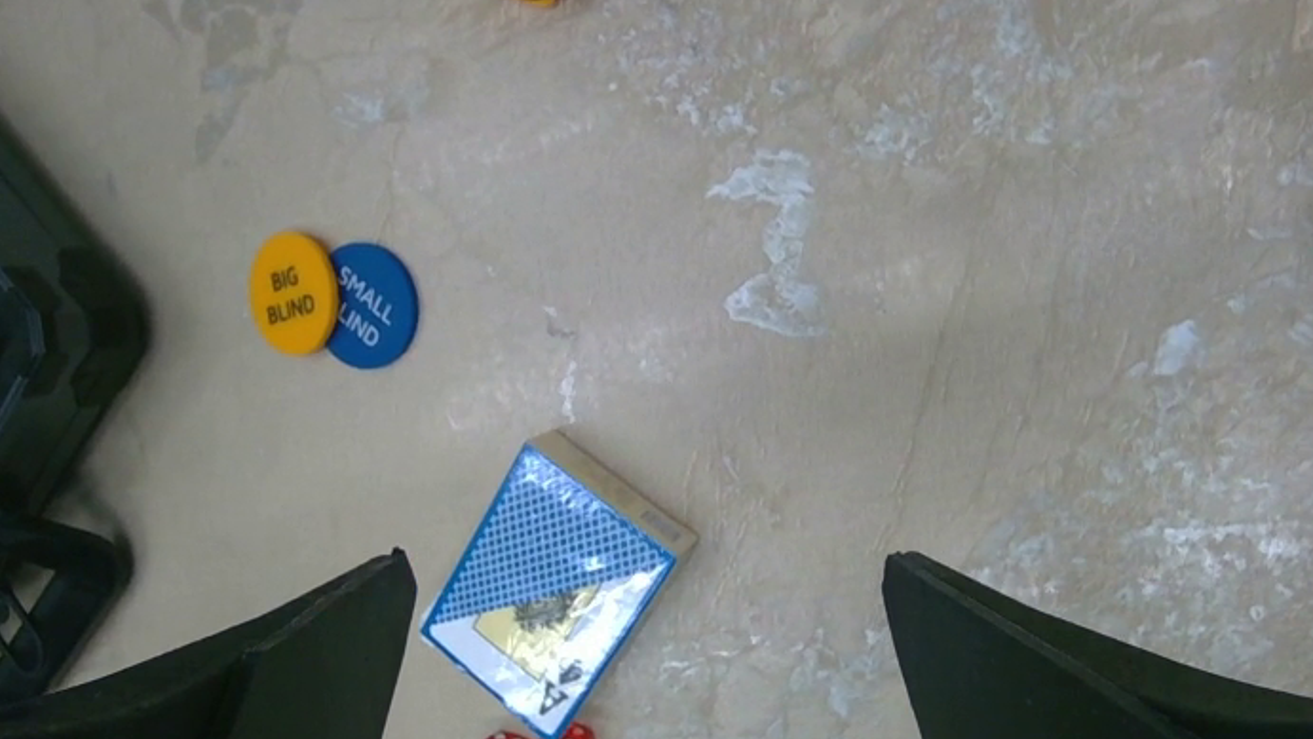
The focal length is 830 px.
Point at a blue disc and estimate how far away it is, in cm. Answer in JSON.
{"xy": [375, 333], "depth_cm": 31.7}
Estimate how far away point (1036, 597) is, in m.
0.249
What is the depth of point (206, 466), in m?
0.363
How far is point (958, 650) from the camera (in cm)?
11.1
